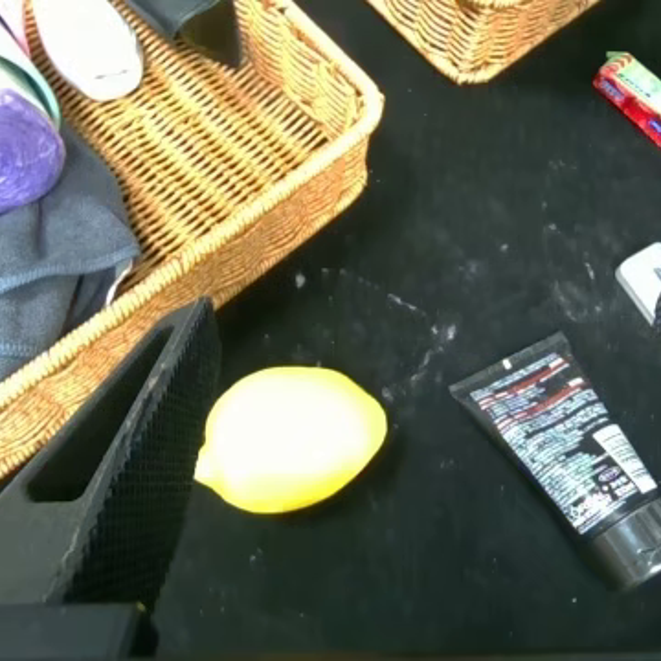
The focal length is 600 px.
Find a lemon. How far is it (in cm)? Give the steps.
Location: (296, 428)
Edges: (234, 505), (339, 373)
Size in pixels = √((339 − 234)² + (505 − 373)²) = 169 px
Physical size ≈ 7.3 cm
Distance = focal length × physical size ÷ size in pixels = 600 × 7.3 ÷ 169 = 25.9 cm
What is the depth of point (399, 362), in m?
0.330
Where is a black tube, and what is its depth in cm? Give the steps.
Location: (533, 401)
Edges: (505, 361), (644, 581)
Size in pixels = √((644 − 505)² + (581 − 361)²) = 260 px
Physical size ≈ 12.8 cm
Distance = focal length × physical size ÷ size in pixels = 600 × 12.8 ÷ 260 = 29.5 cm
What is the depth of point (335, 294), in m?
0.339
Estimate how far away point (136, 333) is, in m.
0.276
